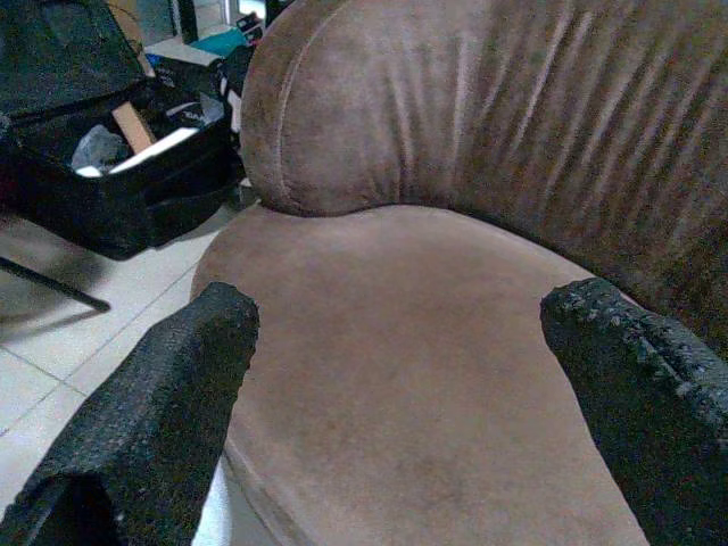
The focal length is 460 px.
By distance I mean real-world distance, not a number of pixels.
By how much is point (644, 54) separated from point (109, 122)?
1.25m

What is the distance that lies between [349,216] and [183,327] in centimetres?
61.6

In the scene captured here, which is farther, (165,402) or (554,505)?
(554,505)

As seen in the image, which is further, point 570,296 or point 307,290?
point 307,290

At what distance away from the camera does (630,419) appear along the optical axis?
7.5 centimetres

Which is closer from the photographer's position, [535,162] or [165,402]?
[165,402]

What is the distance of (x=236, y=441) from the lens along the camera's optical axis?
430mm

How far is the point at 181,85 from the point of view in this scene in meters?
1.25

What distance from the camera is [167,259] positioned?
3.584 ft

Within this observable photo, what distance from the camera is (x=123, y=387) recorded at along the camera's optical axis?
64 mm

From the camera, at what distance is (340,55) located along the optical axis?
581 mm

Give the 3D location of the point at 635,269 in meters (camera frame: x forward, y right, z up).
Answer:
(0.622, 0.374, -0.002)

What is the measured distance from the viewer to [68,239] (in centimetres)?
109.8

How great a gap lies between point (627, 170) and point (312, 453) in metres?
0.52

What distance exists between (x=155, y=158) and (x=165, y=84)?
1.253ft

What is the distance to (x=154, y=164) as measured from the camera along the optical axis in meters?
1.01

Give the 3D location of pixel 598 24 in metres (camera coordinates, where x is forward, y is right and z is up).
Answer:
(0.589, 0.307, 0.314)
